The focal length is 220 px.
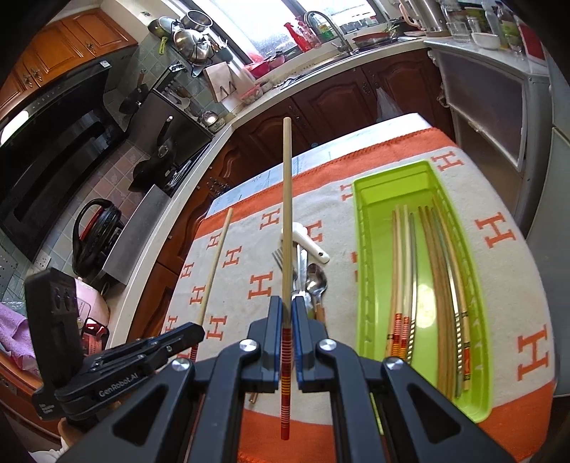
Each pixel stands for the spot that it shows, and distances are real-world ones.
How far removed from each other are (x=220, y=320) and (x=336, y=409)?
13.00 inches

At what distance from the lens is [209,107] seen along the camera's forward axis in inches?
41.87

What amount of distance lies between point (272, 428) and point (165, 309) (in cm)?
50.4

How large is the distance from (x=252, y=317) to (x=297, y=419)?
0.166 m

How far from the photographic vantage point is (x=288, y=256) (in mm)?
132

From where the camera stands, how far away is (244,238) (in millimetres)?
449

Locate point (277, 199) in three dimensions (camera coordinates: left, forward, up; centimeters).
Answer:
(1.8, 46.1, 9.7)

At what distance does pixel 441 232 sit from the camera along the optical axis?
0.696 feet

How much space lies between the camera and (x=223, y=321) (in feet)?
1.127

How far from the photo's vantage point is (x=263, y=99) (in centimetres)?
100.9

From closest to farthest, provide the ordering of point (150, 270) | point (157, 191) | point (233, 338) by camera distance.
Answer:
point (233, 338) → point (150, 270) → point (157, 191)

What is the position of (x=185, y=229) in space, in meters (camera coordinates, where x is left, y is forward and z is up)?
(0.340, 0.681, 0.052)

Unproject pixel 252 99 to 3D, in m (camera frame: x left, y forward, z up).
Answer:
(0.209, 1.142, 0.918)

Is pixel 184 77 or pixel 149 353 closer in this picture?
pixel 149 353

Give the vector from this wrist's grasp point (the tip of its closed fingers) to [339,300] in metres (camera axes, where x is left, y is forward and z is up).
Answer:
(-0.064, 0.123, -0.030)

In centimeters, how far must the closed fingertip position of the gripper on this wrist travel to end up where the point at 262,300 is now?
20.3

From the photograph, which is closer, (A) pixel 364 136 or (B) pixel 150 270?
(A) pixel 364 136

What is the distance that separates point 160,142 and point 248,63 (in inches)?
42.23

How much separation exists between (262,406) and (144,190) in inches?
39.65

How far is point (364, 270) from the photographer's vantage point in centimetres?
21.7

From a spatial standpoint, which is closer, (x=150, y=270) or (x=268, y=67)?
(x=150, y=270)

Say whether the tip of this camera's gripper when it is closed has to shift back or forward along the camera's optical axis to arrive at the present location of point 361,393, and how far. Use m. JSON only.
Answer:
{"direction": "back", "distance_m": 0.076}

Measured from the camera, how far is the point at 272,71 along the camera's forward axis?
1148 mm

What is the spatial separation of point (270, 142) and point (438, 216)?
1031mm

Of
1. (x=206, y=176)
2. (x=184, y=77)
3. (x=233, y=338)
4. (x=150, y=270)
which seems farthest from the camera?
(x=184, y=77)

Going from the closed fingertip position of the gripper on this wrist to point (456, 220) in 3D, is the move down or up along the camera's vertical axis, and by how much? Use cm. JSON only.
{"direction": "up", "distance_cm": 6.2}

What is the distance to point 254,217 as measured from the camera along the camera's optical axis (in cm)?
47.5
